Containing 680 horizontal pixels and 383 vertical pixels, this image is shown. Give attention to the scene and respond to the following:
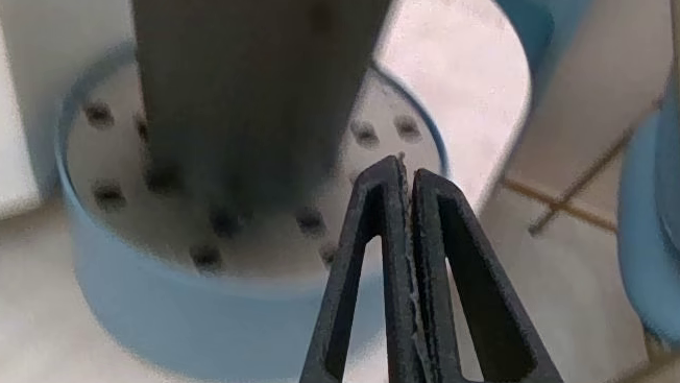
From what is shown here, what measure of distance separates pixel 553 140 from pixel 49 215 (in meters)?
1.26

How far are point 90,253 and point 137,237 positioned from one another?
2.1 centimetres

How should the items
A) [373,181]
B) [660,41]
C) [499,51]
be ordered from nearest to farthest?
[373,181]
[499,51]
[660,41]

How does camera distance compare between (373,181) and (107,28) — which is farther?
(107,28)

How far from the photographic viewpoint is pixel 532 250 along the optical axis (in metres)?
1.37

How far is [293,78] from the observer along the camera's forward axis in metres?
0.17

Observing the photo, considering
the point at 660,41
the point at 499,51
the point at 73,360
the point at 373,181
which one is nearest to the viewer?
the point at 373,181

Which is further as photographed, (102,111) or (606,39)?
(606,39)

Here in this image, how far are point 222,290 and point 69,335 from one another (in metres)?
0.07

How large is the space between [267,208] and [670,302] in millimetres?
701

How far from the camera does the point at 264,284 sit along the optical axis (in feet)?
0.64

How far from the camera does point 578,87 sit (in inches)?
50.89

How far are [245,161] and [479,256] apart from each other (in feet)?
0.32

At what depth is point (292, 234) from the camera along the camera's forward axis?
0.687 ft

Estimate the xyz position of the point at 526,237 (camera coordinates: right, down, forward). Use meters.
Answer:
(0.382, 0.096, 1.397)

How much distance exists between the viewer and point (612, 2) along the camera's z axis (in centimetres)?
117.1

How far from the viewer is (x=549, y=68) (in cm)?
124.1

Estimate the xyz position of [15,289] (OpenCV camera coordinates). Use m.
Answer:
(-0.111, 0.034, 0.230)

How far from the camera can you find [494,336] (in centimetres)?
10.0

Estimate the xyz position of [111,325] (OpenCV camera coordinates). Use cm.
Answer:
(-7.4, 4.3, 21.7)

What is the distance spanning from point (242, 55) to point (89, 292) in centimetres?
10.6

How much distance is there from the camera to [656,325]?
2.549 ft

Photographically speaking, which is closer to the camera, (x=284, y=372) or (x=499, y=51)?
(x=284, y=372)
